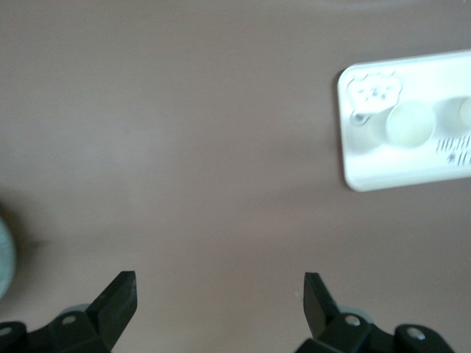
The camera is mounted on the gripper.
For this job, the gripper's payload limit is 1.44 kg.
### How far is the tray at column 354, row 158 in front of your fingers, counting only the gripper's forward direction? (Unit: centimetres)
Around 36.1 cm forward.

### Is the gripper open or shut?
Open

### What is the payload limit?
The payload limit is 1.44 kg.

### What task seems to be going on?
The gripper is poised over a surface with objects on it, perhaps about to pick one up, but the exact task isn't clear.

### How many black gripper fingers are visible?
There are two black gripper fingers visible.

